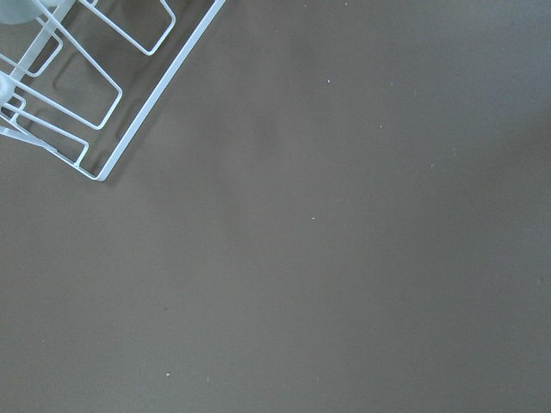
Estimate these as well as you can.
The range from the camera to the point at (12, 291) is 0.399 m.
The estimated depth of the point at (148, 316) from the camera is 0.392 m.
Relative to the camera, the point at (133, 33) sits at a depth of 0.403 m.
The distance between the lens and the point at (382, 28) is 0.392 m.
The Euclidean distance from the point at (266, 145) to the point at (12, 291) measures 0.293 m.
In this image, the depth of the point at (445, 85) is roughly 0.387 m.
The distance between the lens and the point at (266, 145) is 0.393 m.
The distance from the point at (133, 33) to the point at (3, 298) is 0.296 m.
